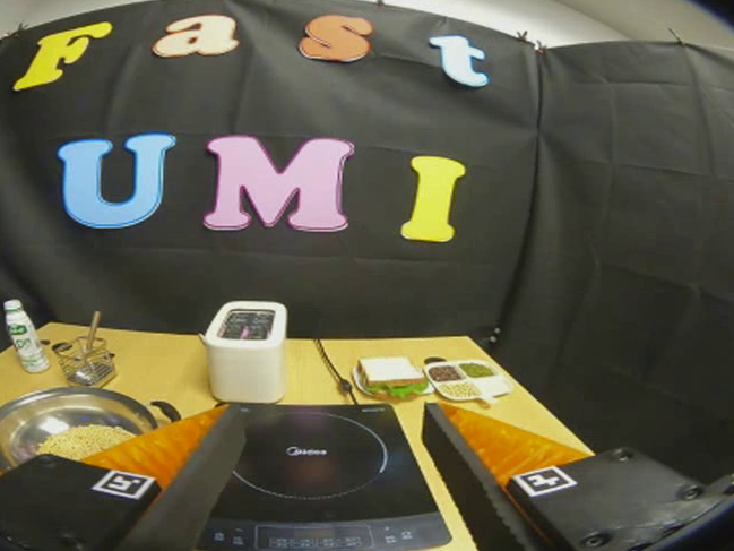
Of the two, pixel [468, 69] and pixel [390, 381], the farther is pixel [468, 69].
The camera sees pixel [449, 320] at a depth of 96.4 cm.
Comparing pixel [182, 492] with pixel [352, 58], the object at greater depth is pixel [352, 58].
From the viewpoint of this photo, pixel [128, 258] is 69.2 cm away.
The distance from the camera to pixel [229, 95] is 65.7 cm.
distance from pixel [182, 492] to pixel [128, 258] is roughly 83.5 cm
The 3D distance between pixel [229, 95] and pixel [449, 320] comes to 90.3 cm.
